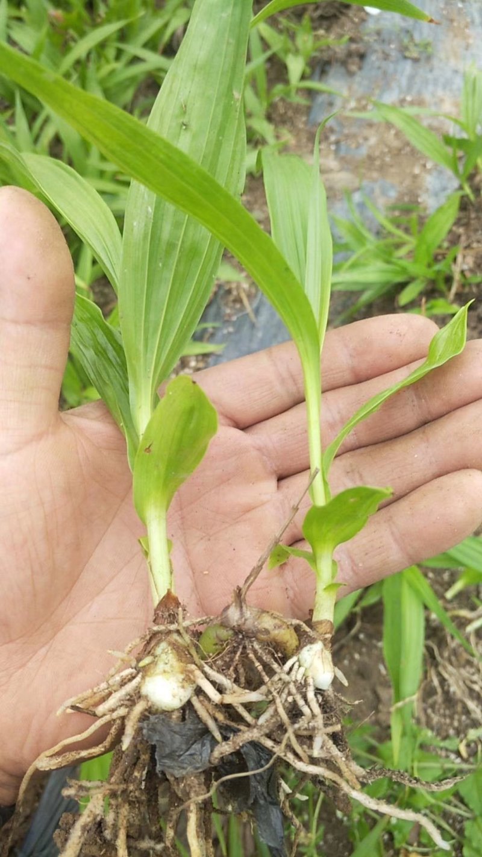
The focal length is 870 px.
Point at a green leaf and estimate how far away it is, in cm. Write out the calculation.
Position in the image: (317, 246)
Endpoints: (319, 126), (321, 347)
Size in the image = √((321 - 319)² + (347 - 126)²) = 221 px
True size ≈ 6.6 cm
Distance = focal length × true size / size in the image = 870 × 6.6 / 221 = 26.0 cm
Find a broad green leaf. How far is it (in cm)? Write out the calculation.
Position in the image: (301, 223)
Endpoints: (288, 154), (320, 345)
Size in the image = √((320 - 288)² + (345 - 154)²) = 194 px
True size ≈ 5.9 cm
Distance = focal length × true size / size in the image = 870 × 5.9 / 194 = 26.5 cm
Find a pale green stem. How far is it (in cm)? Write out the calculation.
Position in the image: (317, 495)
Endpoints: (312, 367), (325, 617)
Size in the image = √((325 - 312)² + (617 - 367)²) = 250 px
True size ≈ 7.2 cm
Distance = focal length × true size / size in the image = 870 × 7.2 / 250 = 25.1 cm
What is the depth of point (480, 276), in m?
0.357
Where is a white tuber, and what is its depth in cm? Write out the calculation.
Position in the image: (168, 677)
Endpoints: (164, 710), (173, 637)
Size in the image = √((173 - 164)² + (710 - 637)²) = 74 px
True size ≈ 2.0 cm
Distance = focal length × true size / size in the image = 870 × 2.0 / 74 = 23.5 cm
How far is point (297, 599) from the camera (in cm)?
27.8
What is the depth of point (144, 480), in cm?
23.8
